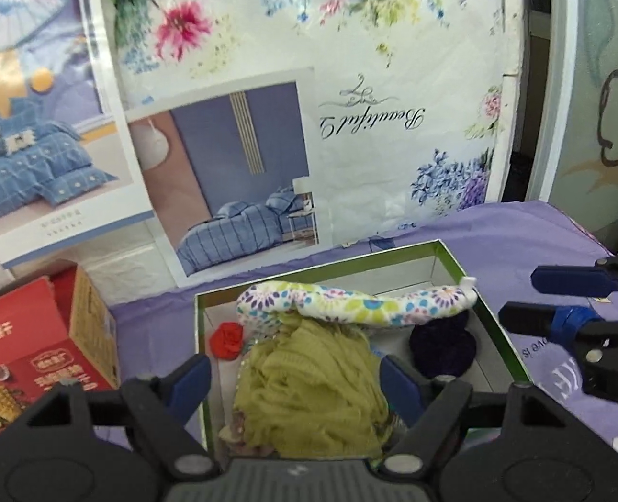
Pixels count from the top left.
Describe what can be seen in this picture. An open box with green edges holds a bunched-up yellow-green cloth, a flower-patterned fabric piece, and small red and dark items. Behind it are flowery printed sheets and pictures of beds with blue bedding, and a red carton is on the left. Dark gripper parts show along the bottom and right edges.
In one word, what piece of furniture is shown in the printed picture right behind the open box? Bed
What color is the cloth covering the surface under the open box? Purple
What's the camera depth reading for the spot at pixel (11, 375)? 24.9 centimetres
